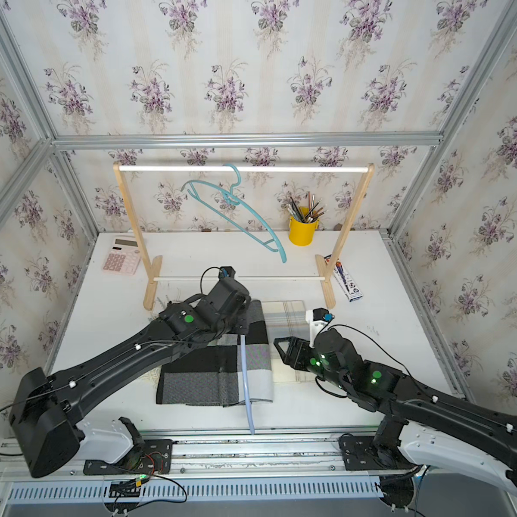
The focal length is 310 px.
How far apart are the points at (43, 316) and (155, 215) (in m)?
0.511
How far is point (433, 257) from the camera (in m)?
1.065
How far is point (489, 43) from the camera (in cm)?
78.1
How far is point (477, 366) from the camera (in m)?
0.878
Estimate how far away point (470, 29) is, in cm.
77.2
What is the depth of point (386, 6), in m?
0.749
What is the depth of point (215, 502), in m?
0.705
